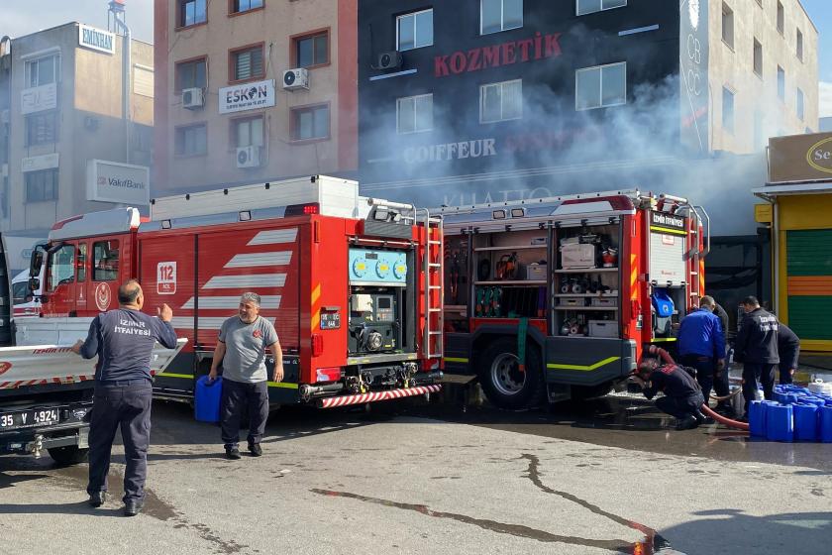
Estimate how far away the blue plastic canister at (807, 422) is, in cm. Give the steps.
Edge pixels: (805, 404), (805, 441)
Real size ≈ 40.1 cm
Apparent size = 441 − 404 = 37 px
Focal length ≈ 820 px
Depth = focal length × real size / apparent size = 820 × 40.1 / 37 = 888.7 cm
